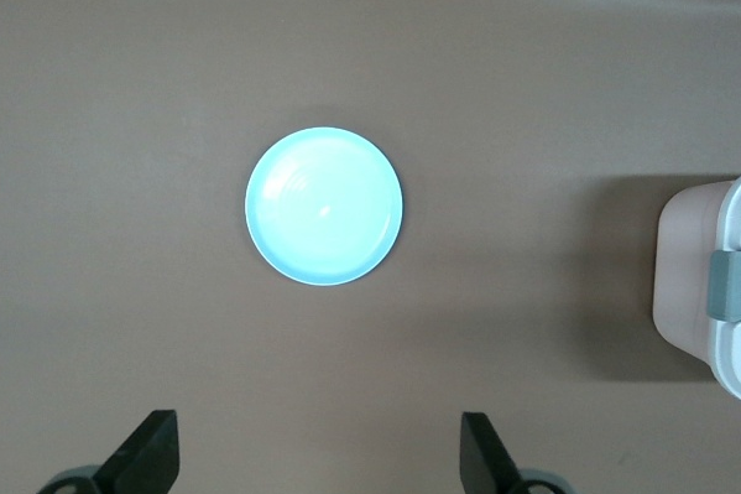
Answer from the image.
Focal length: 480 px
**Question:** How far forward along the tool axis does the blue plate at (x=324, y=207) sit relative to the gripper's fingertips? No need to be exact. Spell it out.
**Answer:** Forty-two centimetres

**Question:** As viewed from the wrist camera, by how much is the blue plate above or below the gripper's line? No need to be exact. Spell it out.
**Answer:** Up nine centimetres

